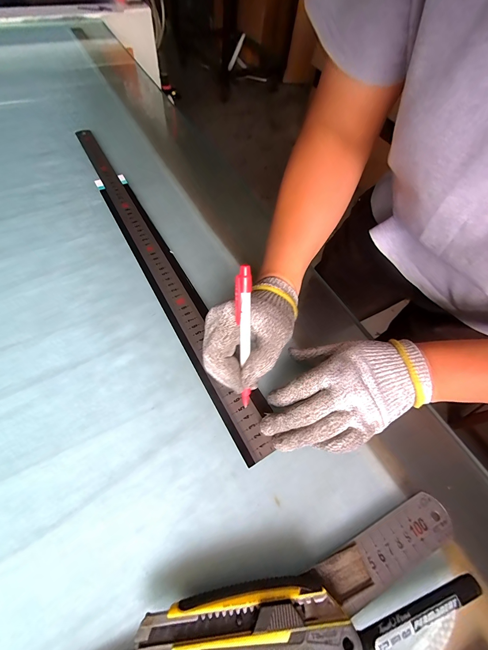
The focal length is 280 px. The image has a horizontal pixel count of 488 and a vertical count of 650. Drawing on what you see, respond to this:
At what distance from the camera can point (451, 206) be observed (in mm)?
230

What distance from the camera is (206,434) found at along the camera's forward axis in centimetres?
27.9

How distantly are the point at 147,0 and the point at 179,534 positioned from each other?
1310 mm

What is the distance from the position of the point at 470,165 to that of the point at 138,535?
0.385 meters

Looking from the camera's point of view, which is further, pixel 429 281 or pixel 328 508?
pixel 429 281

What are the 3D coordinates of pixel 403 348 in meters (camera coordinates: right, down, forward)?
(0.161, 0.024, 0.280)

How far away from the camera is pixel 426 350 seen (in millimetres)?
276

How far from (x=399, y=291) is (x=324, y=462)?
0.348m

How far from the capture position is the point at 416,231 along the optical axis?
29.2cm

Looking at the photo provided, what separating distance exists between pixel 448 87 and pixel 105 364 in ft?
1.215

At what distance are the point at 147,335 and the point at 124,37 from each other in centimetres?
109.4

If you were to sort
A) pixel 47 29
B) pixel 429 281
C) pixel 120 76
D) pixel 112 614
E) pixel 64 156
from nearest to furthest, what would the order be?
pixel 112 614 < pixel 429 281 < pixel 64 156 < pixel 47 29 < pixel 120 76

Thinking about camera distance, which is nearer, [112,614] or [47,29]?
[112,614]

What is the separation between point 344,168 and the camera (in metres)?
0.308

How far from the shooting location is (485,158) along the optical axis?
18.6 centimetres

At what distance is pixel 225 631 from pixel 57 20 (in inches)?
52.49

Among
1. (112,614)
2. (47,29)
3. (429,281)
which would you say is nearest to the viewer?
(112,614)

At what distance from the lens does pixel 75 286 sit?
1.144 feet

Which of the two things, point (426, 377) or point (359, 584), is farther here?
point (426, 377)

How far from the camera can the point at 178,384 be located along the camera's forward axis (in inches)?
11.93

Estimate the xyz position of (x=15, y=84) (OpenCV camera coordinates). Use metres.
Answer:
(-0.694, -0.732, 0.843)

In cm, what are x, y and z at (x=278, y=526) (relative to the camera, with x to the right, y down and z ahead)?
(3.0, 17.6, 24.3)

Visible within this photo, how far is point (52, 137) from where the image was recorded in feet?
1.648
